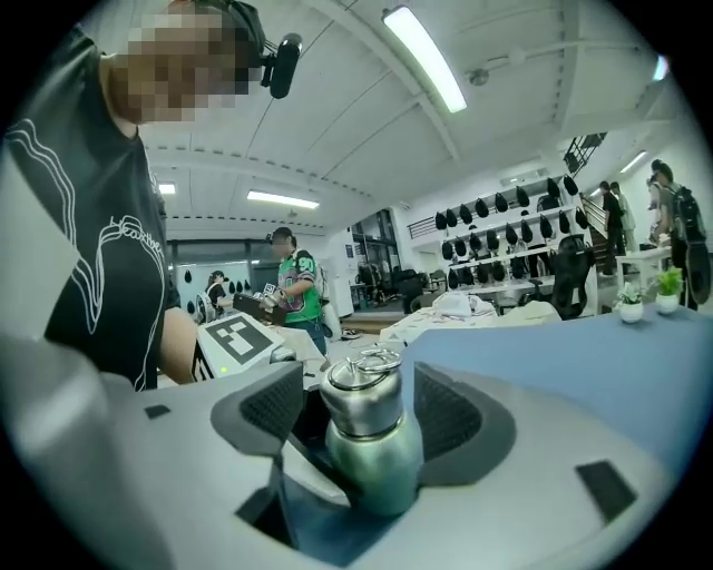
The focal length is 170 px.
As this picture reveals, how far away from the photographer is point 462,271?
2.02m

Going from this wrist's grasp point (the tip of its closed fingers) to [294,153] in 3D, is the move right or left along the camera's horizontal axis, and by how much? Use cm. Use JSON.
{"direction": "left", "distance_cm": 79.7}

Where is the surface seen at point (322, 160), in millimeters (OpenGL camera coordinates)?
(-476, 1765, -2105)

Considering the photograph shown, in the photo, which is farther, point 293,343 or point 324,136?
point 324,136

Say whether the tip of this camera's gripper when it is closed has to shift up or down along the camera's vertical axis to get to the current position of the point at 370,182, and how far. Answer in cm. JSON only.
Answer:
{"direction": "up", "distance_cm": 193.5}

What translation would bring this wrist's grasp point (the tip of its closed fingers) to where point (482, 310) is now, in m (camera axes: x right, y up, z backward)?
(0.831, -0.127, -0.819)

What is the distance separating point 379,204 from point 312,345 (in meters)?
3.37

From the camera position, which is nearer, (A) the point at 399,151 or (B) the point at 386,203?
(A) the point at 399,151

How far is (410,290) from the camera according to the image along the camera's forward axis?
284.5 cm

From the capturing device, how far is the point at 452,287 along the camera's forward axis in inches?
84.92

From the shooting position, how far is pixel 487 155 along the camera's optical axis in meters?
1.91

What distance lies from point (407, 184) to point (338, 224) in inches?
83.44

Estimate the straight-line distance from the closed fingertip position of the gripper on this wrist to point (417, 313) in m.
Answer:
1.40

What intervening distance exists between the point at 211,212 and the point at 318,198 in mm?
2133

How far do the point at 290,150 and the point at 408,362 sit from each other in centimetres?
256.4

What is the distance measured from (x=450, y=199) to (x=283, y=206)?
565.0 cm

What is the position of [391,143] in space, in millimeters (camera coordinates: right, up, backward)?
(507, 1955, -1929)

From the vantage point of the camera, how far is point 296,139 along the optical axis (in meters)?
1.62

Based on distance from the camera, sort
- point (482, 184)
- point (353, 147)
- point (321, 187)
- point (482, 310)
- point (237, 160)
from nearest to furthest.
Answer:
point (482, 310) → point (237, 160) → point (353, 147) → point (321, 187) → point (482, 184)

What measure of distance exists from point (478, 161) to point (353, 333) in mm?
3841

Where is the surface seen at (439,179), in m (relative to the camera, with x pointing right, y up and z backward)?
(1.524, 1.861, -2.583)

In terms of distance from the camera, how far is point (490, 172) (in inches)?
179.46

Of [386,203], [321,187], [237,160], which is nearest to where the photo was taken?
[237,160]

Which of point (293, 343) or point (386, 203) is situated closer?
point (293, 343)

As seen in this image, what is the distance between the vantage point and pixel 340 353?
243.0 cm

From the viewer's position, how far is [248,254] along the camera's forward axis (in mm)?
3632

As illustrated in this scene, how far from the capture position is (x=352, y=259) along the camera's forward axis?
5.31 m
